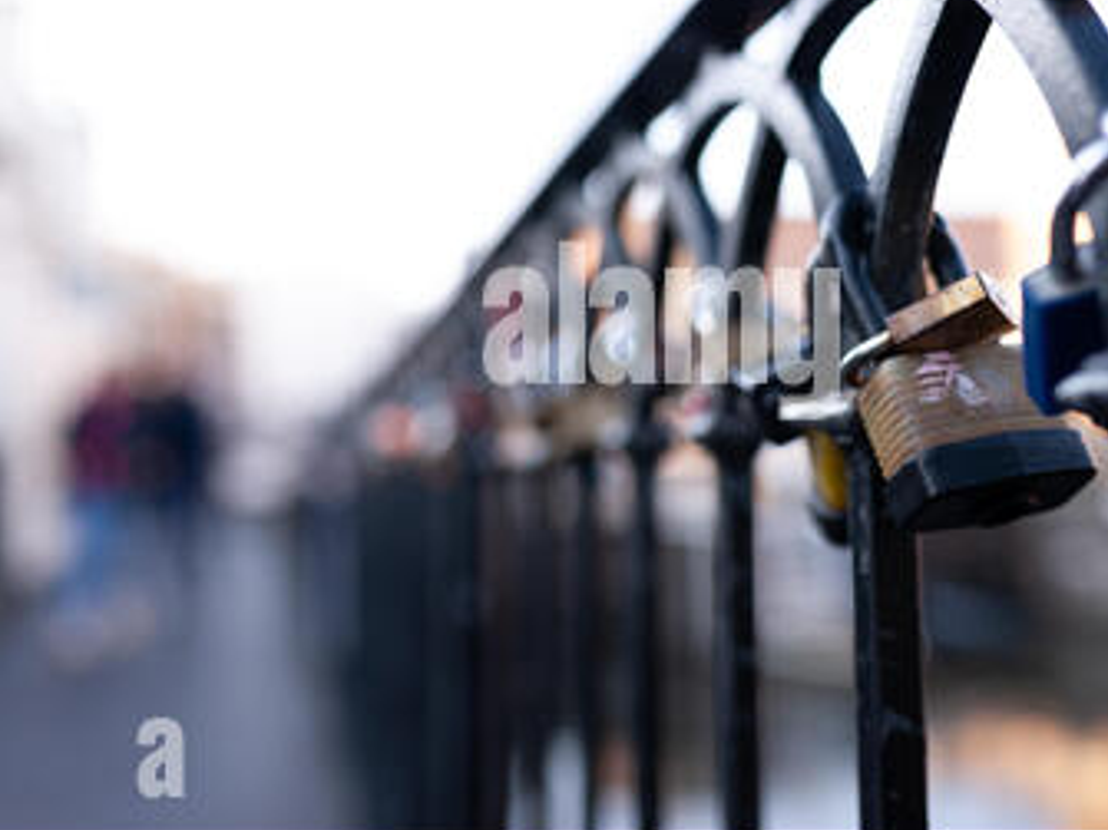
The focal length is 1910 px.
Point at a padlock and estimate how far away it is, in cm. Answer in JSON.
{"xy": [964, 428], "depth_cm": 46.0}
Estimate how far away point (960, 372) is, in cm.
46.6
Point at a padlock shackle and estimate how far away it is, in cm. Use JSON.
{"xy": [1076, 203], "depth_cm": 39.7}
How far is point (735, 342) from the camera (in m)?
0.619
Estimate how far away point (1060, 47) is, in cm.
41.2
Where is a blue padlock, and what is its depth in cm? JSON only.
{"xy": [1066, 289], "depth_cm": 40.5}
